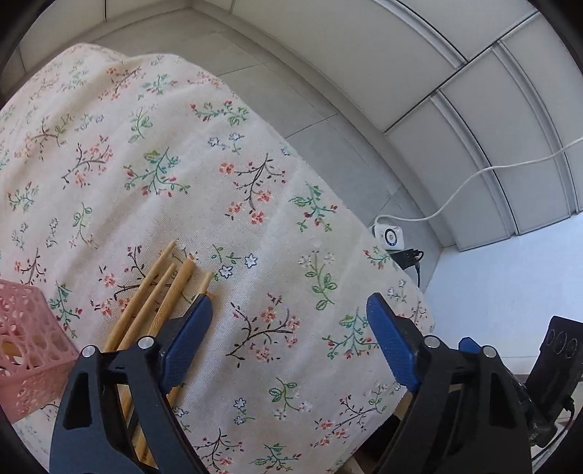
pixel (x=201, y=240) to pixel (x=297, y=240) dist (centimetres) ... 7
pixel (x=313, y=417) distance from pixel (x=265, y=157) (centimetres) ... 22
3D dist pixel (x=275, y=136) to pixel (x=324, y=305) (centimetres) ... 15
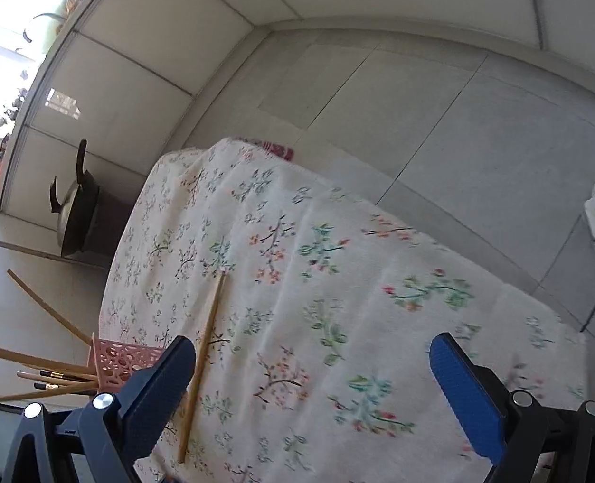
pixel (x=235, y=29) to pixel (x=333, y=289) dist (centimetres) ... 125
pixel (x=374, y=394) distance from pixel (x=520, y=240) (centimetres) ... 33
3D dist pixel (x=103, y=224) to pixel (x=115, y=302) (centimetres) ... 57
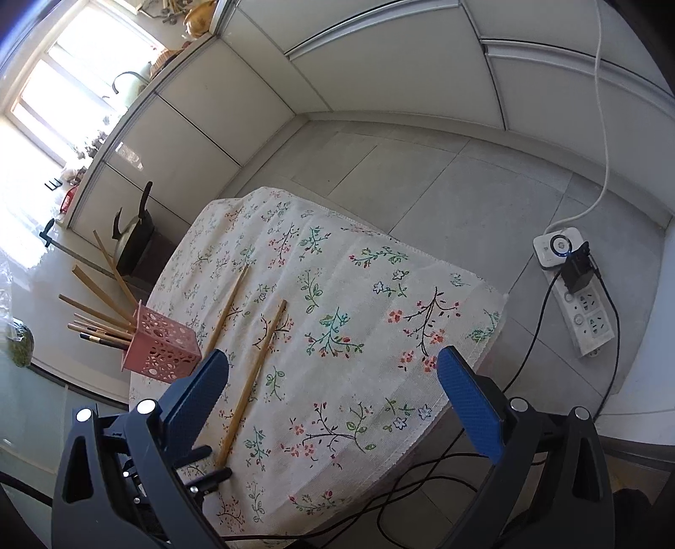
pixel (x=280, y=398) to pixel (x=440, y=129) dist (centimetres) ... 76
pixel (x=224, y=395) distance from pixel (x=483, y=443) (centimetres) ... 27
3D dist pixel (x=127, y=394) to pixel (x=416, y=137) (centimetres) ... 112
